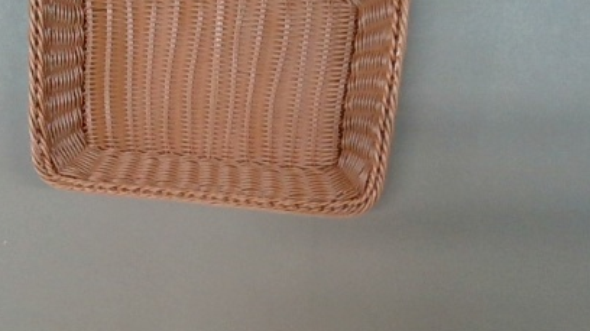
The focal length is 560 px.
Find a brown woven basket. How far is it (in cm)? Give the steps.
Pixel: (211, 68)
Edges: (30, 51), (396, 86)
Size in pixels = √((396 - 30)² + (86 - 51)²) = 368 px
Physical size ≈ 34.4 cm
Distance from the camera = focal length × physical size / size in pixels = 560 × 34.4 / 368 = 52.3 cm
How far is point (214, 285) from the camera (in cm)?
63.8
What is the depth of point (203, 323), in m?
0.650
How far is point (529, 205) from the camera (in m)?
0.602
